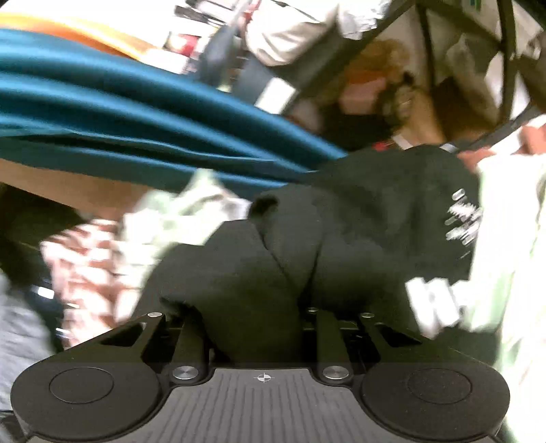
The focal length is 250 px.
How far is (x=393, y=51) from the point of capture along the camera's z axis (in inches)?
21.01

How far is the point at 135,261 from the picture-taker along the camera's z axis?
29.8 cm

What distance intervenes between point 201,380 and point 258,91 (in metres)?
0.484

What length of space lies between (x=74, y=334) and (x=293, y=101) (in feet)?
1.678

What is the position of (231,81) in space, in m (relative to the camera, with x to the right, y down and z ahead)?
(-0.055, -0.294, 0.418)

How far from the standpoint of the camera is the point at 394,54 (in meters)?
0.534

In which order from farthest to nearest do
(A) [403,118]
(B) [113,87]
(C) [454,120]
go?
(C) [454,120], (A) [403,118], (B) [113,87]

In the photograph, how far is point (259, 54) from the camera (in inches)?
15.12

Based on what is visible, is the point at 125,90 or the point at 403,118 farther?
the point at 403,118

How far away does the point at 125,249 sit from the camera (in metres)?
0.308

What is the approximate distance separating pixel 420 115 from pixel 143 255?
72.5 centimetres

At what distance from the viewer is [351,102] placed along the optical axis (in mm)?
624

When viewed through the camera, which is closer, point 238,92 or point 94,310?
point 94,310

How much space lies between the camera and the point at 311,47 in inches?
12.53

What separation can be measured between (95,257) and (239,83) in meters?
0.385

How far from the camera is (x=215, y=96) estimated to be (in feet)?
1.052

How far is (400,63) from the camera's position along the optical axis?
0.534 metres

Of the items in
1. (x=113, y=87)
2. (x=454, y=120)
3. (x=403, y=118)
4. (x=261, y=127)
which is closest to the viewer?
(x=113, y=87)

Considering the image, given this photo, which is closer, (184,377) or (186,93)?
(184,377)

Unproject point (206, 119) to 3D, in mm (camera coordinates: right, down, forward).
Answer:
(-80, -174, 342)

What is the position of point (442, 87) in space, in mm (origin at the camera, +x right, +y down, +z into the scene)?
(687, -568, 654)

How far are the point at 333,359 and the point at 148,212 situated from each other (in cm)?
27.0

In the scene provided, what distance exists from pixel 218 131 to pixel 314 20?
0.235 m
